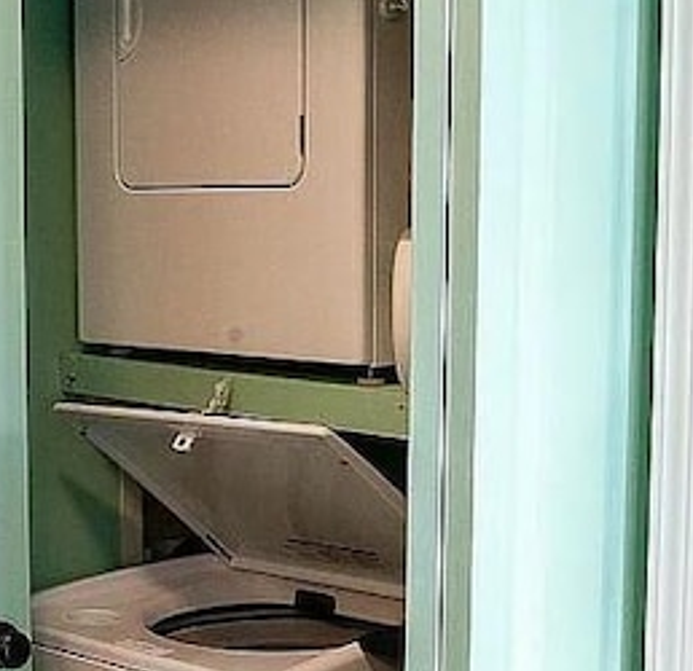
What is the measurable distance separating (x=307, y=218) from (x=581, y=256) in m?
0.93

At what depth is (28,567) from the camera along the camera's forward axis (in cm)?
265

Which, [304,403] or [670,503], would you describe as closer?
[670,503]

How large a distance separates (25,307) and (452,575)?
1.28 metres

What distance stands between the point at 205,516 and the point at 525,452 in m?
1.43

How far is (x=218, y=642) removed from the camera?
2.81 meters

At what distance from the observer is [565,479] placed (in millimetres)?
1732

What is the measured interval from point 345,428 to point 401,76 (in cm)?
48

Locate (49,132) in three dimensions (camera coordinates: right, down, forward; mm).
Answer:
(-471, -321, 3004)

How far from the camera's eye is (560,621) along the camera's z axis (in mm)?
1743

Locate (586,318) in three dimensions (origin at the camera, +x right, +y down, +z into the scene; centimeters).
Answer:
(22, -1, 174)

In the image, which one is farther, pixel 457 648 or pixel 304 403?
pixel 304 403

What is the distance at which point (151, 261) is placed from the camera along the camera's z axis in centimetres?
287

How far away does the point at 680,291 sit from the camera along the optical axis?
1.76 meters

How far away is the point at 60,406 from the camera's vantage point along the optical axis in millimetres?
2950

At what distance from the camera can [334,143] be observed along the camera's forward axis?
102 inches

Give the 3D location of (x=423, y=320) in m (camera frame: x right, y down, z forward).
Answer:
(0.07, -0.01, 1.67)

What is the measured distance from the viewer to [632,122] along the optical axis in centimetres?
178

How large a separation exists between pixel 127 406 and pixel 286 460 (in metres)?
0.31

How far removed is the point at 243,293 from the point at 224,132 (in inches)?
9.1

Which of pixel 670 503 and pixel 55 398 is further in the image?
pixel 55 398
